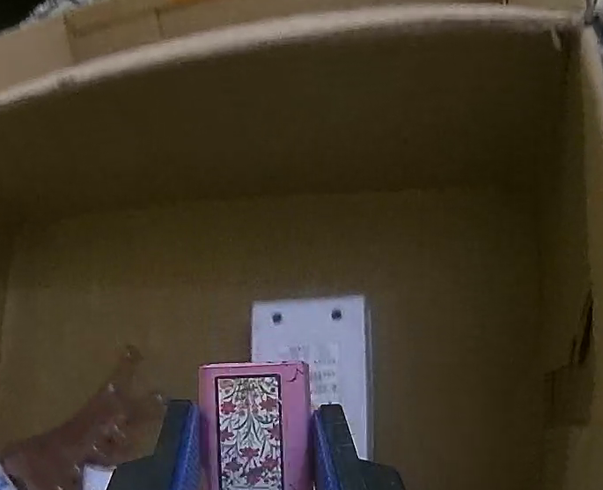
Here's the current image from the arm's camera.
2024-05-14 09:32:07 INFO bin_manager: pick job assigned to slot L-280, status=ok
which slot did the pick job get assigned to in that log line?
L-280
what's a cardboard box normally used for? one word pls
storage
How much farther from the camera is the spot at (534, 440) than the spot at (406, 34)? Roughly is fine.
About 5 centimeters further away.
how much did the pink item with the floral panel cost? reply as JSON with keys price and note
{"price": null, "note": "can't tell from the photo"}
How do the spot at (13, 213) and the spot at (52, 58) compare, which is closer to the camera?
I'd say the spot at (13, 213).
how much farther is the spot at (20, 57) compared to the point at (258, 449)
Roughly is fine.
I'd say 19 centimeters.
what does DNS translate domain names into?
IP addresses
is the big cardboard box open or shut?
open
